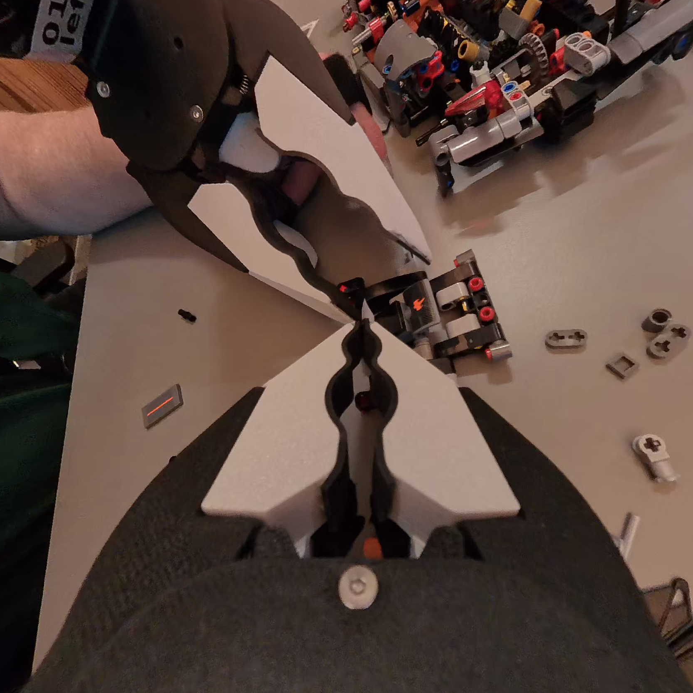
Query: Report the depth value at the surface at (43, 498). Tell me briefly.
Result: The camera sees the surface at (43, 498) at a depth of 257 mm.
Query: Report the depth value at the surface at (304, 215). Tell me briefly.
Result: The camera sees the surface at (304, 215) at a depth of 241 mm.
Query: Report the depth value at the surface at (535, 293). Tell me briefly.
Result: The camera sees the surface at (535, 293) at a depth of 154 mm.
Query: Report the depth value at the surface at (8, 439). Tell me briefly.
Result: The camera sees the surface at (8, 439) at a depth of 252 mm.
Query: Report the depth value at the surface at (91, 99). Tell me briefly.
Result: The camera sees the surface at (91, 99) at a depth of 155 mm.
